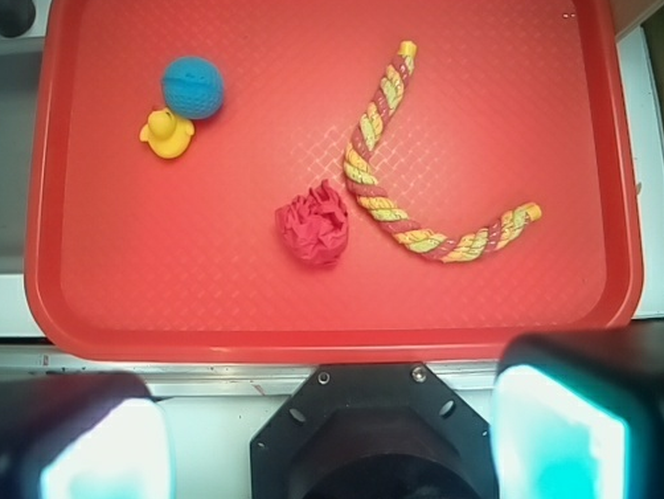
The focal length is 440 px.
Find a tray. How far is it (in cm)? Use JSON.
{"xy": [328, 309], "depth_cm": 27.8}
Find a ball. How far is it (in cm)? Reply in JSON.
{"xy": [192, 86], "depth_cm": 26.5}
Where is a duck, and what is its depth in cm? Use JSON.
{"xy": [168, 134], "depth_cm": 27.7}
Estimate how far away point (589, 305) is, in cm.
28.6
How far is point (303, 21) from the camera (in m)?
0.30
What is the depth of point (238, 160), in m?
0.29
